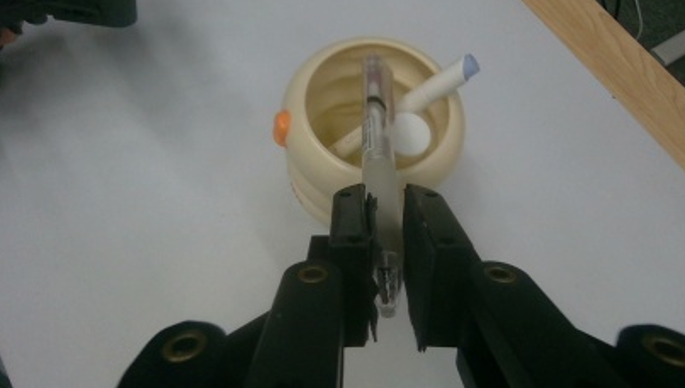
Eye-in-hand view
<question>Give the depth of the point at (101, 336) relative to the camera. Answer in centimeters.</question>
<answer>24.1 cm</answer>
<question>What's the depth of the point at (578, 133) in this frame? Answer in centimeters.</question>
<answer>31.4 cm</answer>
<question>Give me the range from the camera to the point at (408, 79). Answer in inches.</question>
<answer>8.8 in</answer>
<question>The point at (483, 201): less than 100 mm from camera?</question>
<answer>No</answer>
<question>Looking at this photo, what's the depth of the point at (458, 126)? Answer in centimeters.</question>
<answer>19.8 cm</answer>
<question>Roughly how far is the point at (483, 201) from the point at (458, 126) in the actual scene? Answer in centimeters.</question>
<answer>11.0 cm</answer>
